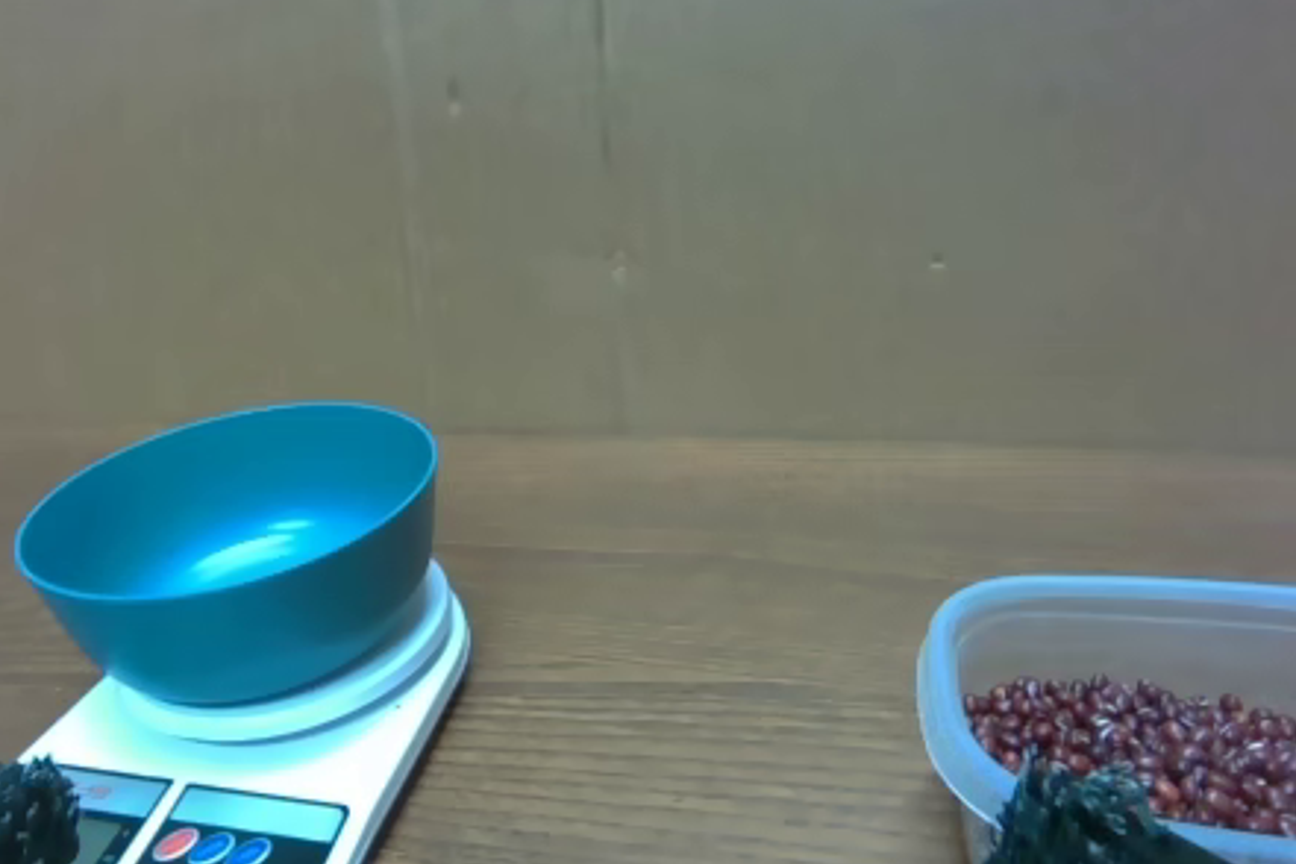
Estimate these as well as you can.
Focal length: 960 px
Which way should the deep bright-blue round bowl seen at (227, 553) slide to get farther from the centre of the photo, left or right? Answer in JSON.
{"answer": "left"}
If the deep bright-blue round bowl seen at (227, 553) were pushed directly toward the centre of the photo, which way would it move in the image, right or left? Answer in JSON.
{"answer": "right"}
